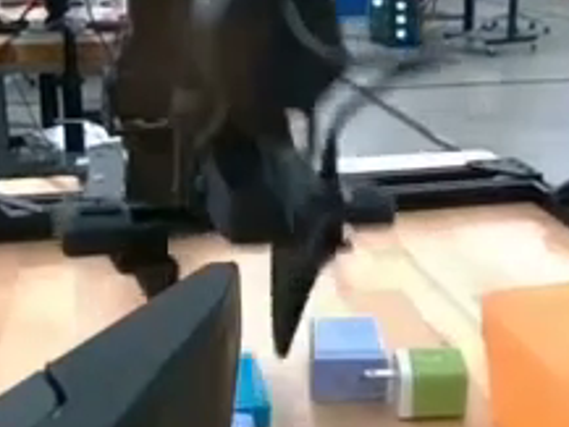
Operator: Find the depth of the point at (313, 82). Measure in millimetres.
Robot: 373 millimetres
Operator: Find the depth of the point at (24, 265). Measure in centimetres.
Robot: 69.9 centimetres
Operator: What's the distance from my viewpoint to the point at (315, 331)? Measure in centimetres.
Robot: 52.1 centimetres
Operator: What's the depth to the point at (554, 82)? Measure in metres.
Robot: 5.223 metres
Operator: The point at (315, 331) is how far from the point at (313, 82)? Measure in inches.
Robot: 7.7 inches
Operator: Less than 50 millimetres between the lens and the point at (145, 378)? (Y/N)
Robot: N
